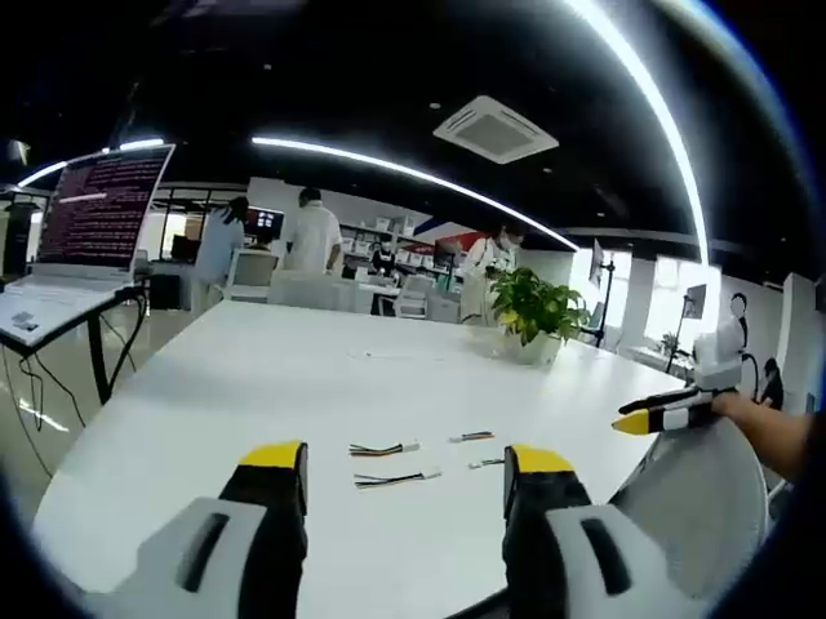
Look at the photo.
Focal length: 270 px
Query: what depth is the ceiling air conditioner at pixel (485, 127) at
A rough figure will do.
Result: Approx. 2132 mm
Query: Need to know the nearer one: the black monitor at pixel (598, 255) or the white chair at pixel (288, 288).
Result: The white chair
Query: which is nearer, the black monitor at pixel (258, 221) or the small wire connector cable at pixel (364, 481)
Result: The small wire connector cable
